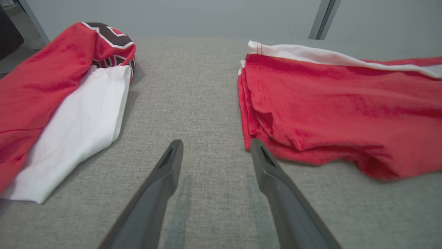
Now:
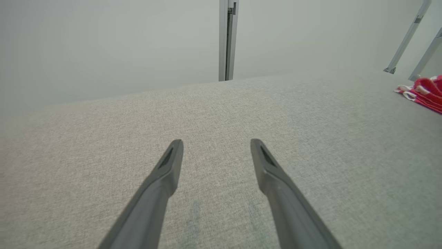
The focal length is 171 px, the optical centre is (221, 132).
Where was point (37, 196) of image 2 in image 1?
[189, 90]
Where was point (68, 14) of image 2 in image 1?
out of view
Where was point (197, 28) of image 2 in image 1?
out of view
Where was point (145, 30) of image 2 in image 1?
out of view
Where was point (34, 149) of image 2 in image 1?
[173, 60]
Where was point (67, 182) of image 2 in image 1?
[210, 86]
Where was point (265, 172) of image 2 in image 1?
on the gripper
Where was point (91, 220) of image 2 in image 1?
[238, 114]
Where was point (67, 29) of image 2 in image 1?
out of view
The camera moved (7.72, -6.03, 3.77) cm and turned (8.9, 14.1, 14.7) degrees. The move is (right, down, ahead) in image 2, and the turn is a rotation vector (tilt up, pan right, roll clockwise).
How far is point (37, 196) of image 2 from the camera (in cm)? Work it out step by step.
Same point in image 1: (189, 90)
Lens distortion: too large to triangulate
Estimated depth ≈ 14.6 cm
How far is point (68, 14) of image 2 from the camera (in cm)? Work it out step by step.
Same point in image 1: out of view, so can't triangulate
Estimated depth ≈ 41.2 cm
